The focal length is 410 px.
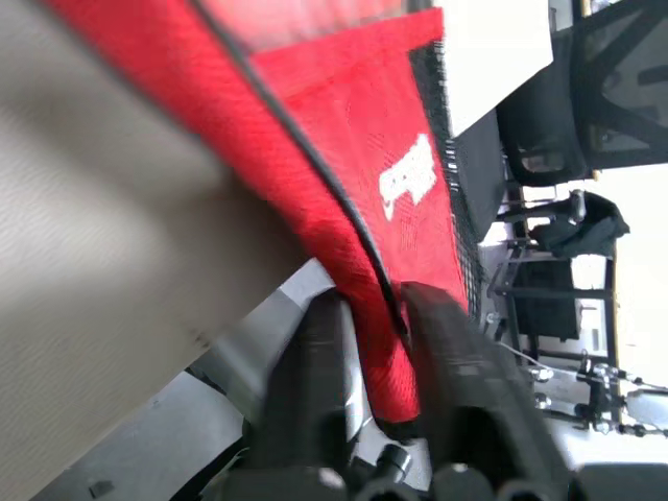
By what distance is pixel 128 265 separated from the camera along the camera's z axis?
0.108m

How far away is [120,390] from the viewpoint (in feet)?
0.344

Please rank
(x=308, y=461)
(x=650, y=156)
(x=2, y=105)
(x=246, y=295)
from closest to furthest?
(x=308, y=461)
(x=2, y=105)
(x=246, y=295)
(x=650, y=156)

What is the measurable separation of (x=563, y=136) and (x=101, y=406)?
1131mm

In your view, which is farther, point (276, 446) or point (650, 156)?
point (650, 156)

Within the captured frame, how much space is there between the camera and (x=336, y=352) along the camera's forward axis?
0.071 m

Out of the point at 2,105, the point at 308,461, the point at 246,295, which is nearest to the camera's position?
the point at 308,461

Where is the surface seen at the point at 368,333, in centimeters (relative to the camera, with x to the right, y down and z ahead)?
(0.8, 1.9, 9.4)

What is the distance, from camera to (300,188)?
0.262 feet

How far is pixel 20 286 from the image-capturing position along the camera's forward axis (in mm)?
91

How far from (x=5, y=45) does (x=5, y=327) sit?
0.062 m

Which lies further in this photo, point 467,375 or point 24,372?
point 24,372

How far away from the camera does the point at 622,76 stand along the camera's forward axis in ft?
2.953

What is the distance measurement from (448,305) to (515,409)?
0.076 feet

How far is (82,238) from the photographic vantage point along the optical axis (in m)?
0.101

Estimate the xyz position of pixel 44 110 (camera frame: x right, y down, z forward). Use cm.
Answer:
(-6.8, -3.3, 9.5)

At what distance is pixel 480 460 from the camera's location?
0.065 metres

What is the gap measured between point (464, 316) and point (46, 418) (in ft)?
0.321

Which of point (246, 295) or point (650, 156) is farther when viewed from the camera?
point (650, 156)

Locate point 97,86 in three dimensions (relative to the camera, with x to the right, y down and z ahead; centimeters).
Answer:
(-5.8, -4.1, 10.0)

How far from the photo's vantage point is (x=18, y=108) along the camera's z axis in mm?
92

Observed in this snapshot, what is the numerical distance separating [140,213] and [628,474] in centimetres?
11.5

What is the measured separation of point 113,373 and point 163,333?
15mm
